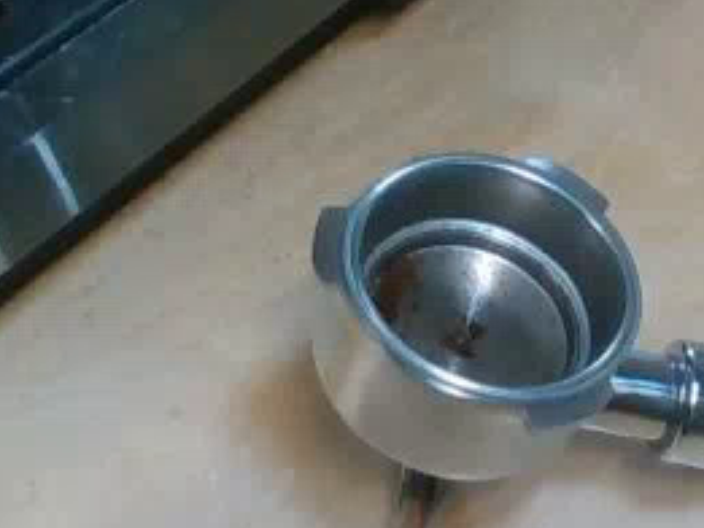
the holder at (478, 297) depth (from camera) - 33 centimeters.
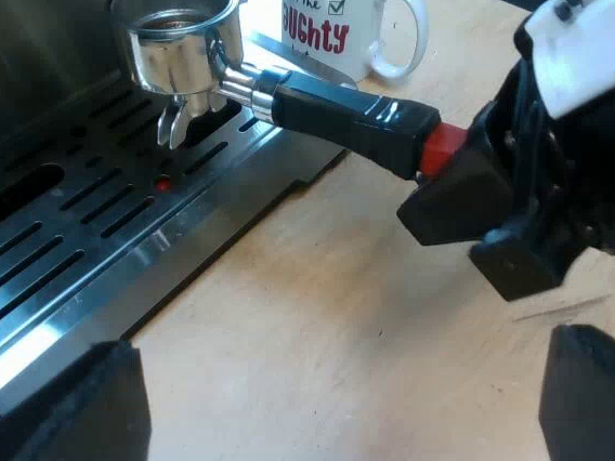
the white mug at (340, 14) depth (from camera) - 49 centimeters.
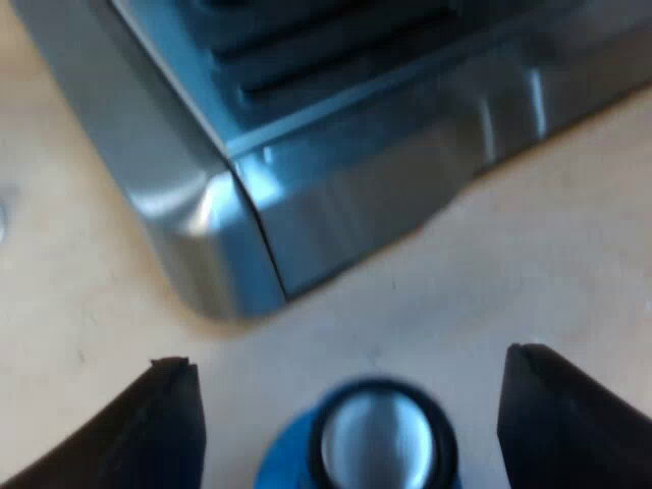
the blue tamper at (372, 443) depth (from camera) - 10 centimeters.
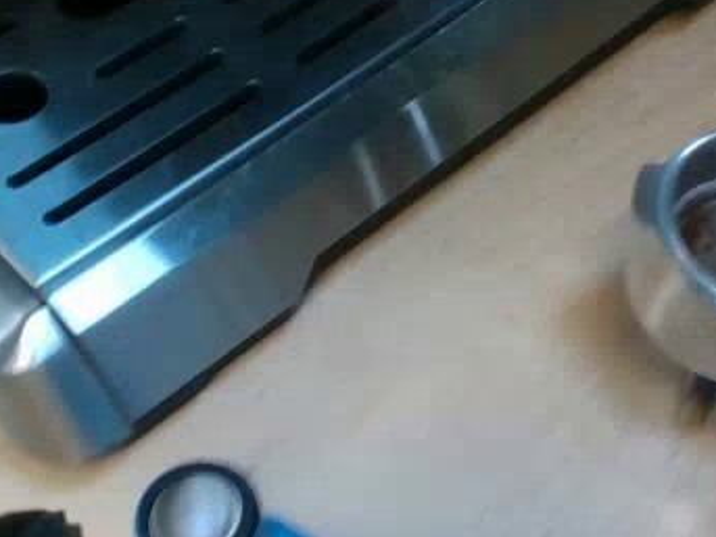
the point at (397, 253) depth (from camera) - 37 centimeters.
